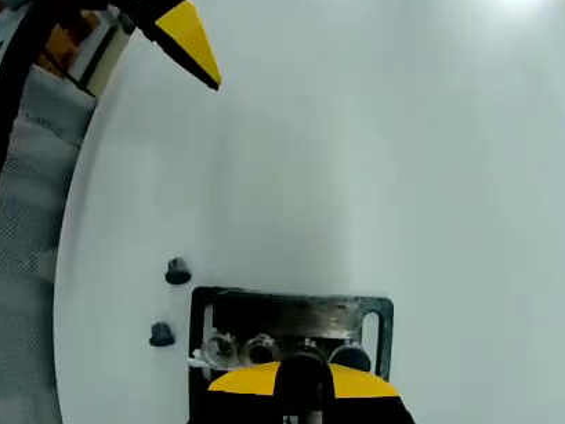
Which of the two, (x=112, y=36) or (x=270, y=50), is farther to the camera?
(x=112, y=36)

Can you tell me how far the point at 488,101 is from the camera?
0.223 m

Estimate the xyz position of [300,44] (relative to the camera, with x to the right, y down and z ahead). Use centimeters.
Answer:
(1.6, -16.6, 25.7)

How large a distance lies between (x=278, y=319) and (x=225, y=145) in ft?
0.478

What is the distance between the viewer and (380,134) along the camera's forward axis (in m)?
0.222

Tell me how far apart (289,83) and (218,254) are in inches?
6.23

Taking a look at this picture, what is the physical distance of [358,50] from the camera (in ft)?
0.820

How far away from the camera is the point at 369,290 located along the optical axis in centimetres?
19.0

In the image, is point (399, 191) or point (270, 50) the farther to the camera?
point (270, 50)

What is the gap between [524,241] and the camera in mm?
185

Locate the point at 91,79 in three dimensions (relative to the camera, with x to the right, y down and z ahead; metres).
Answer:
(-1.035, -0.727, 1.225)

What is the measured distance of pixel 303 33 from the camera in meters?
0.262

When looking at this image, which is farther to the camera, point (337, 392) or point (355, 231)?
point (355, 231)

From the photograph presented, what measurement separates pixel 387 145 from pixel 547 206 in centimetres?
17.1

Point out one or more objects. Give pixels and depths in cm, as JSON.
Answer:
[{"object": "dark stopper", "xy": [304, 372], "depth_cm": 11.3}]

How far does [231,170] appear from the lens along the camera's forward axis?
225 mm

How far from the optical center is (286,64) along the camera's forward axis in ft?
0.824

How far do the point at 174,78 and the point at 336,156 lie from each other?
0.182 m
